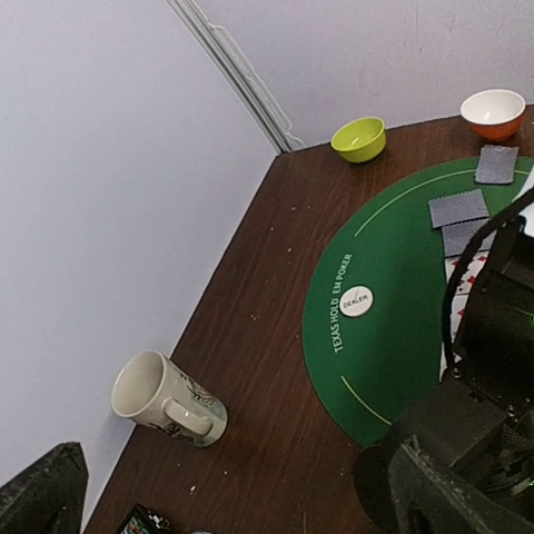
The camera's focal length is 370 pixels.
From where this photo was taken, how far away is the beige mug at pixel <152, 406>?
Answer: ~39.0 centimeters
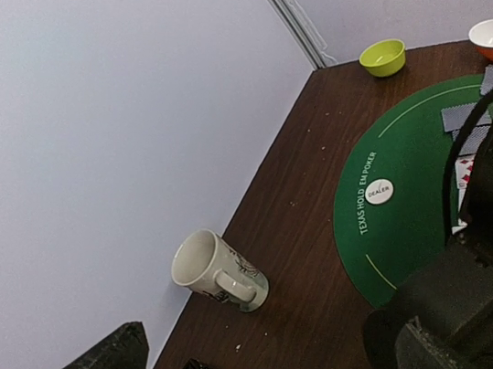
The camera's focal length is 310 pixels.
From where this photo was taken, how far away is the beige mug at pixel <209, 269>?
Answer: ~38.5 centimeters
